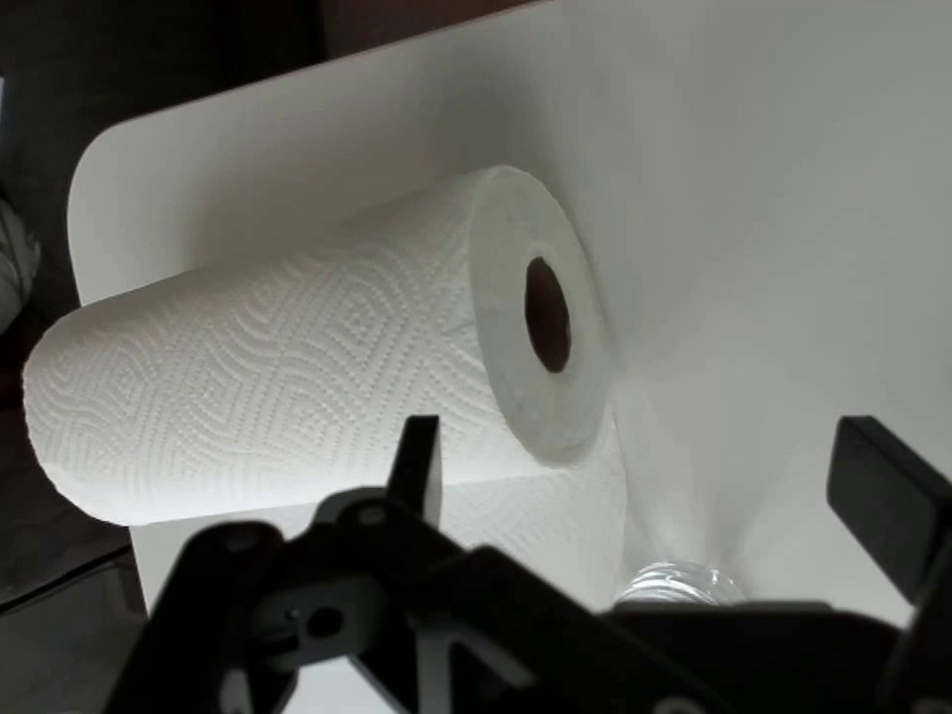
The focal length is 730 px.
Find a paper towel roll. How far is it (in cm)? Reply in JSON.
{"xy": [223, 390], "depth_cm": 30.5}
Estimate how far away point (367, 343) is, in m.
0.264
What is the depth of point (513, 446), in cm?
25.5
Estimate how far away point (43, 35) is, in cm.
102.9
